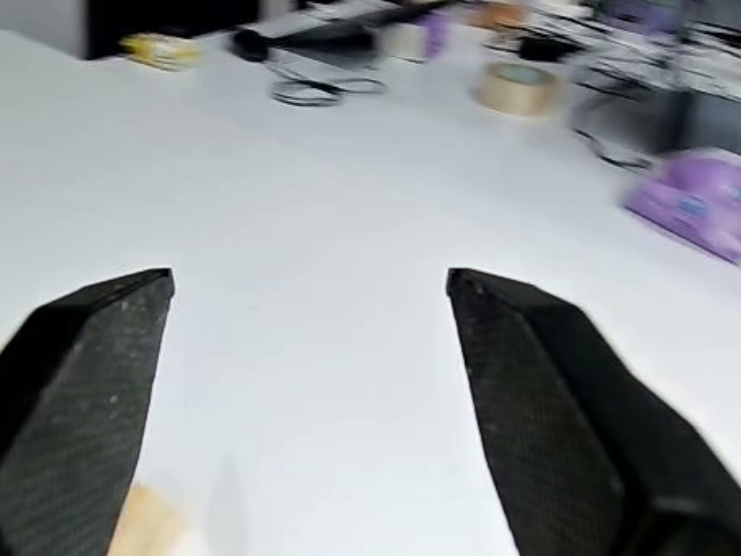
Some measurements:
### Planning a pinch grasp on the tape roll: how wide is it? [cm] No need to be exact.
10

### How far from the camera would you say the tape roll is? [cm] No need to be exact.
72

